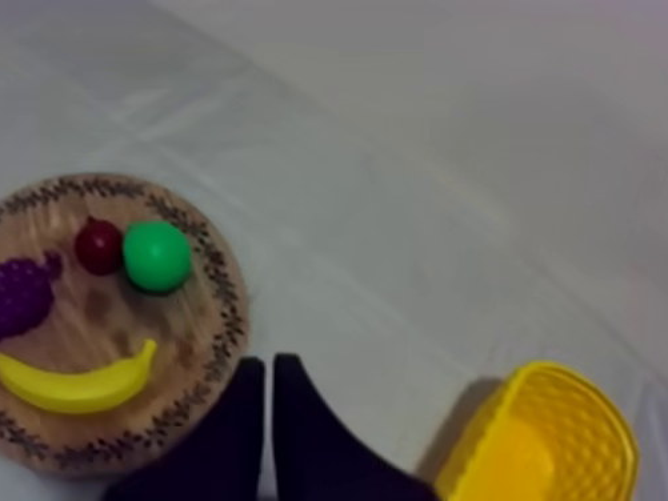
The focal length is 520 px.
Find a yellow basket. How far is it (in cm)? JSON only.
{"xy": [547, 449], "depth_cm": 46.0}
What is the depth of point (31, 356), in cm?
42.0
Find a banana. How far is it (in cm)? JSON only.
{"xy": [90, 392], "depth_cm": 38.8}
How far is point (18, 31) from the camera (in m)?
0.624
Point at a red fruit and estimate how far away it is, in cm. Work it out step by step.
Position in the image: (99, 239)
Edge pixels: (98, 220), (98, 275)
Size in pixels = 275 - 220 = 55 px
True size ≈ 5.1 cm
Distance = focal length · true size / size in pixels = 520 · 5.1 / 55 = 48.2 cm
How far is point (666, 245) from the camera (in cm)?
47.9
